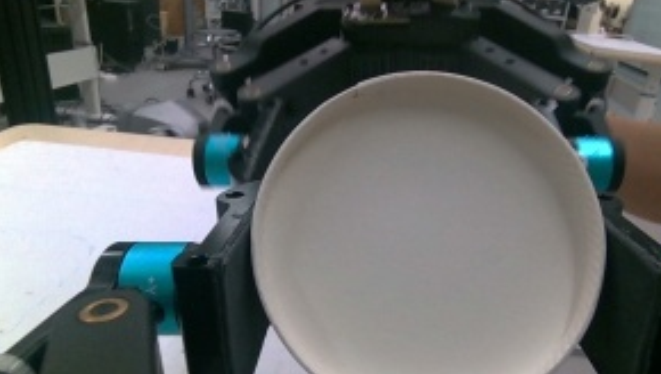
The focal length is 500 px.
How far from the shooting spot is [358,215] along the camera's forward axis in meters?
0.088

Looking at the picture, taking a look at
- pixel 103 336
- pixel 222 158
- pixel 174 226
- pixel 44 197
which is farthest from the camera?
pixel 44 197

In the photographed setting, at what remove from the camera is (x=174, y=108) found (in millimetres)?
2135

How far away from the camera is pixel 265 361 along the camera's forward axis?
0.283 metres

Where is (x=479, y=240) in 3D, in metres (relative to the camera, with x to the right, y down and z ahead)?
(0.026, 0.009, 0.085)

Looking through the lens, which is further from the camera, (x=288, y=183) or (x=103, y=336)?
(x=288, y=183)

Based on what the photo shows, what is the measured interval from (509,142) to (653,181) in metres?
0.257

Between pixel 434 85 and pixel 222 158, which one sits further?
pixel 222 158

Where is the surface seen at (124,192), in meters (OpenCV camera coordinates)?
(-0.194, 0.006, 0.483)

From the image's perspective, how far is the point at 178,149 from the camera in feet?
1.995

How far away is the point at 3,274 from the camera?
34.7 cm

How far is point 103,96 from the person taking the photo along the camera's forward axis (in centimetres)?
305.2

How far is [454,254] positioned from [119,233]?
14.83 inches

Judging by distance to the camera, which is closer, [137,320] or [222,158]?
[137,320]

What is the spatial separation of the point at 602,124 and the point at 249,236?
4.60 inches

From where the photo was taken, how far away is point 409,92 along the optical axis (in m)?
0.088

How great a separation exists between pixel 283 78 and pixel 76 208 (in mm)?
357

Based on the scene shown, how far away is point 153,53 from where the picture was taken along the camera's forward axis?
151.48 inches

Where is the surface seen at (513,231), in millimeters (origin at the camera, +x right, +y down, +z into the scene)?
(32, 8, 85)

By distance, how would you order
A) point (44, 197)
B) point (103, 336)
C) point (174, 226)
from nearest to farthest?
point (103, 336)
point (174, 226)
point (44, 197)

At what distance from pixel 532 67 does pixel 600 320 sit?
101mm

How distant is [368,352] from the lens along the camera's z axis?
80mm

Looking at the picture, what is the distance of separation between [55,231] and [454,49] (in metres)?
0.360
